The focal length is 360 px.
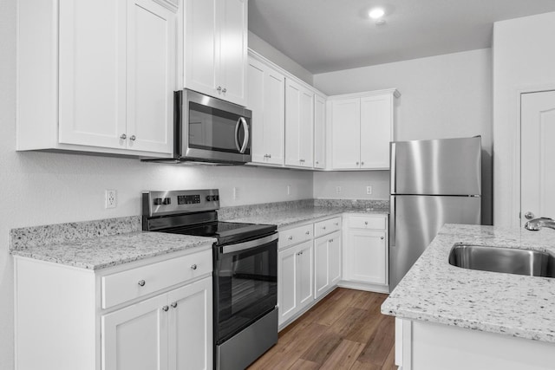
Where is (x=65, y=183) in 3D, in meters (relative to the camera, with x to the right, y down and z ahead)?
(-1.11, -0.01, 1.89)

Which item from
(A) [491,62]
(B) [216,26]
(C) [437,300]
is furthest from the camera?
(A) [491,62]

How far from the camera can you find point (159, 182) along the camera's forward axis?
244 centimetres

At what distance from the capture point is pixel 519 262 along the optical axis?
1698 mm

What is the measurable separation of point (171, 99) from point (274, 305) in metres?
1.60

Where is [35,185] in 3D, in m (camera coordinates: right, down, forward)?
(-1.19, 0.00, 1.77)

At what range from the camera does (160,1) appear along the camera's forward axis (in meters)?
2.02

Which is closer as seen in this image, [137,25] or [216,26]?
[137,25]

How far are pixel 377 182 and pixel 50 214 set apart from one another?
3.60 meters

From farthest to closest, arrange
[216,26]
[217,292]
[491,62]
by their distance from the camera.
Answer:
[491,62] → [216,26] → [217,292]

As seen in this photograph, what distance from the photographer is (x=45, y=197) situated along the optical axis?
181 cm

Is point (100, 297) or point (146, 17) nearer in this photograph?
point (100, 297)

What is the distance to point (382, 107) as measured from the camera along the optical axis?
13.6ft

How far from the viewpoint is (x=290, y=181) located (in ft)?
14.1

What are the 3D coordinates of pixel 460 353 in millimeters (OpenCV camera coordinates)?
(447, 412, 880)

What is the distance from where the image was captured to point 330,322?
3.15 meters

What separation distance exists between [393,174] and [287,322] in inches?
72.4

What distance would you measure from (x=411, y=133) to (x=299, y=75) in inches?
60.7

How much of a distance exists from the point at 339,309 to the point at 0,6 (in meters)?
3.31

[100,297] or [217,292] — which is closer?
[100,297]

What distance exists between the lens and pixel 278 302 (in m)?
2.76

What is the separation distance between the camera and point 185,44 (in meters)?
2.14

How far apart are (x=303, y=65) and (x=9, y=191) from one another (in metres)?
3.63
